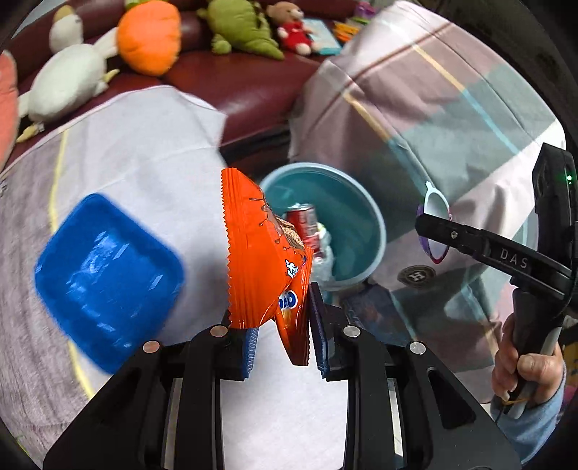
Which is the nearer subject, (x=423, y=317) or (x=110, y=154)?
(x=110, y=154)

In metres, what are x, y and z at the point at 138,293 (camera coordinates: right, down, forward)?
(-0.144, 0.058, 0.183)

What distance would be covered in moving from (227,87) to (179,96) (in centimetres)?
21.5

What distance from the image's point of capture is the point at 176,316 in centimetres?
18.6

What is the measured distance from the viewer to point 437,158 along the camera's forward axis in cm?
29.6

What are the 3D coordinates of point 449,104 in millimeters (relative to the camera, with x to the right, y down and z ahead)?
(307, -240, 268)

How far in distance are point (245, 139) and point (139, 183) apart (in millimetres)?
375

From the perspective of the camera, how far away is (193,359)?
5.7 cm

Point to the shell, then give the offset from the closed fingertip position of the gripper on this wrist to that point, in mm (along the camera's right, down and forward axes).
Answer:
(435, 208), offset (141, -60, 38)

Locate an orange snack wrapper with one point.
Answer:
(261, 260)

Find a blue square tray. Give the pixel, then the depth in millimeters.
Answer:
(105, 278), 176 millimeters

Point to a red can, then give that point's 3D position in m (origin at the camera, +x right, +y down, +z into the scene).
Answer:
(305,224), at (0.042, -0.019, 0.410)

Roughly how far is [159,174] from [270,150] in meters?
0.509

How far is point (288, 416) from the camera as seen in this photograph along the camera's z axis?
6.46 inches

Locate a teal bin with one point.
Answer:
(356, 216)

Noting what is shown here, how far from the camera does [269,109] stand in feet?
1.756

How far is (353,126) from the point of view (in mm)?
386

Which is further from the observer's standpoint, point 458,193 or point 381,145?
point 381,145

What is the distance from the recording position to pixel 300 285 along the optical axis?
101 mm

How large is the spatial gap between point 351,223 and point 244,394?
38.4 centimetres

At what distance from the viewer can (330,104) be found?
0.379 m

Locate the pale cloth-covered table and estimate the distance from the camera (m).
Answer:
(144, 152), 0.257 m
